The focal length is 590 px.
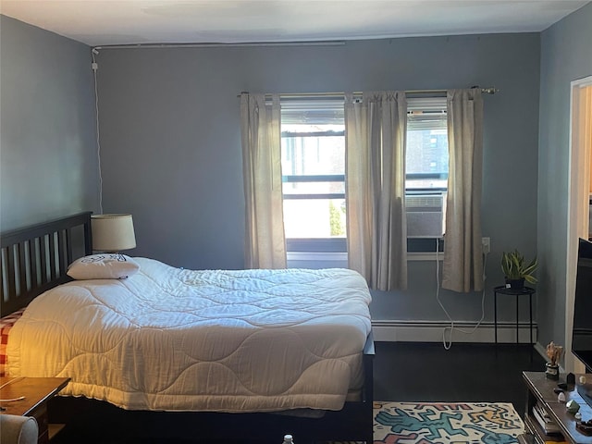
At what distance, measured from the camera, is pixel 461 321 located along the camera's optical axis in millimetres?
4820

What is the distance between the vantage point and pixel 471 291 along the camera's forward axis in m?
4.78

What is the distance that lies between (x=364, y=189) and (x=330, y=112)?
2.21ft

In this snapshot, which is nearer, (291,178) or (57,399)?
(57,399)

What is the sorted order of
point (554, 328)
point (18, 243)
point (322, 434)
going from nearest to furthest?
1. point (322, 434)
2. point (18, 243)
3. point (554, 328)

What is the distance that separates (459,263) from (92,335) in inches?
109

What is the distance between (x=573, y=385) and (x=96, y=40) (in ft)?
13.0

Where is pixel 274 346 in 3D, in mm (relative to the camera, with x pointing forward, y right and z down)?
(2967, -109, 622)

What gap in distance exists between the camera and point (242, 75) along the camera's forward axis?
4758 millimetres

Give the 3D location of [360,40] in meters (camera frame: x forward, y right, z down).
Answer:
(4.64, 0.50, -1.42)

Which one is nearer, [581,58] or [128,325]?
[128,325]

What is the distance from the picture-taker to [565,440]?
2590 mm

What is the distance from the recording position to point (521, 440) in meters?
2.92

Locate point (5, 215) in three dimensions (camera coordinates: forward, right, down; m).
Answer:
(3.55, -1.74, -0.04)

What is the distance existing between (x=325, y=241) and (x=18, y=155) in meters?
2.38

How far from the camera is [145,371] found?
301 cm

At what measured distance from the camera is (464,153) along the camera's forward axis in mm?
4527

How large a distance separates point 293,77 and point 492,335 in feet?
8.59

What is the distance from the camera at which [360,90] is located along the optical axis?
4684mm

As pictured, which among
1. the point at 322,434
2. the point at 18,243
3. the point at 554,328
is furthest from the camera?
the point at 554,328

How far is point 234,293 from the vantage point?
12.4 ft

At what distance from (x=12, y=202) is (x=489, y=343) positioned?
365 cm

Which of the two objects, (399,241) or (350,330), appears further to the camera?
(399,241)
